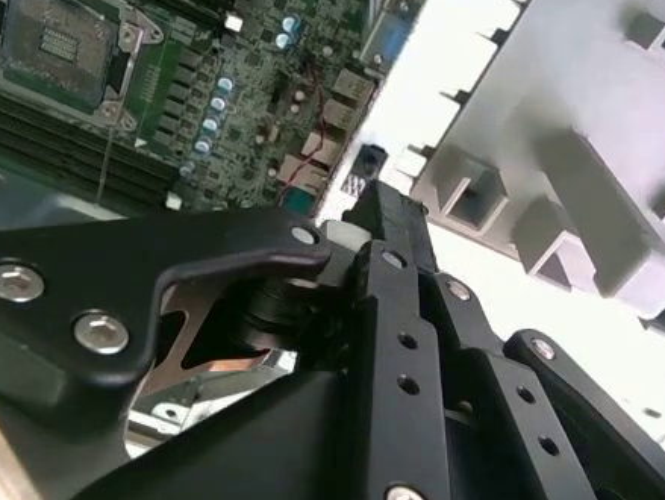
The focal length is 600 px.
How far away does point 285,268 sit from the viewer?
0.10 metres

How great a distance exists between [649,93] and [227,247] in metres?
0.33

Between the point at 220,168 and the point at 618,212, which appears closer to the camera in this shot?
the point at 618,212

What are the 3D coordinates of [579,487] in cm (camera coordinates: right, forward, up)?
(3.2, 7.7, -3.1)

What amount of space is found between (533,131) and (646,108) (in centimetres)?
6.5

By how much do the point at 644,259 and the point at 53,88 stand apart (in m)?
0.32

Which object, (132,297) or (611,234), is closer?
(132,297)

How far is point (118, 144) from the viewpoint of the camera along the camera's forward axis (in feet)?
1.19

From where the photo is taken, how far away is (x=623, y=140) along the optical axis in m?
0.36

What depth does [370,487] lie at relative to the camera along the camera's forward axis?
6.3 centimetres

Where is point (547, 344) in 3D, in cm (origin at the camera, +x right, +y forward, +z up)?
(4.2, 11.7, -1.9)

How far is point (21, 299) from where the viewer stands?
0.235 feet

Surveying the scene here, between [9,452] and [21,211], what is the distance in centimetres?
32.8

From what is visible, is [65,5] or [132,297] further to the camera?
[65,5]

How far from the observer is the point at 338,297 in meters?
0.11

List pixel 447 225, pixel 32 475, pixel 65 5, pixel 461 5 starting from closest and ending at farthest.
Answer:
pixel 32 475
pixel 461 5
pixel 65 5
pixel 447 225

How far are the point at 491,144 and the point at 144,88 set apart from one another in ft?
0.68

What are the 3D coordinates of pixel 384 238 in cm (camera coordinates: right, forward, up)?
(1.1, 13.2, 0.3)

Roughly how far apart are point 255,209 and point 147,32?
0.832 feet

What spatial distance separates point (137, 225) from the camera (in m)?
0.09

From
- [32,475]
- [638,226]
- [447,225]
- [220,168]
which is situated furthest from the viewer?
[447,225]

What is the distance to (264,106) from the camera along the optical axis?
1.133 ft

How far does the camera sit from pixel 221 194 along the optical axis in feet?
1.24
